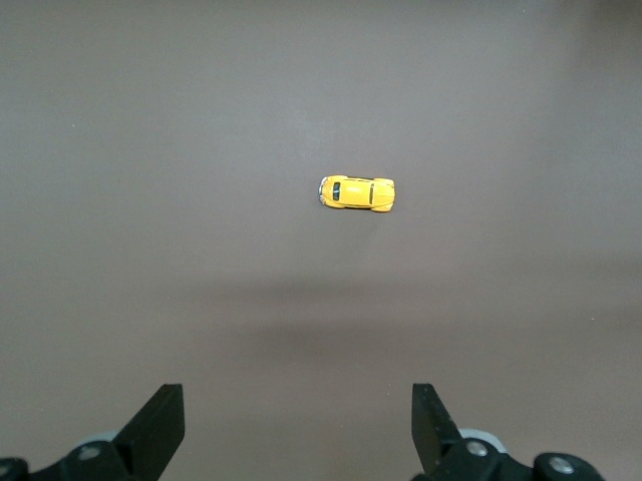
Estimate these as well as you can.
Would the gripper have to move left or right to meet the yellow beetle car? Return JSON. Answer: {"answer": "right"}
How much reach is still needed along the approach axis to get level with the yellow beetle car? Answer in cm. Return JSON. Answer: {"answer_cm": 39.7}
